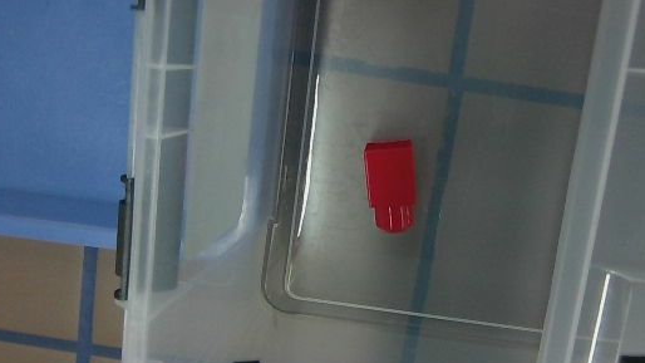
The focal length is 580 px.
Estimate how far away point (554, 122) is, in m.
0.398
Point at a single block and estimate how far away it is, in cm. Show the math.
Location: (390, 185)
Endpoints: (367, 188), (416, 185)
Apparent size = sqrt((416 - 367)**2 + (188 - 185)**2) = 49 px
Actual size ~ 3.1 cm
Distance = focal length * actual size / apparent size = 580 * 3.1 / 49 = 36.7 cm
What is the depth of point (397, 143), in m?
0.383
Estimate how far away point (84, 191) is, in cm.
40.6
